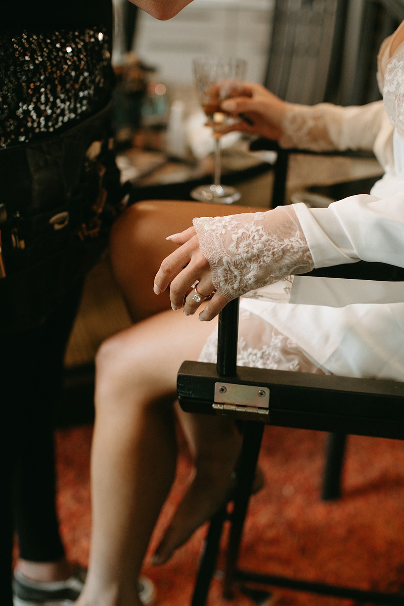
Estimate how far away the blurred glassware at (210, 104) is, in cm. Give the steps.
Endpoints: (218, 58), (215, 203)
True span ≈ 27.2 cm
Apparent span = √((218 - 215)² + (203 - 58)²) = 145 px
Focal length ≈ 530 px
Distance from the camera = focal length × true span / apparent span = 530 × 27.2 / 145 = 99.4 cm
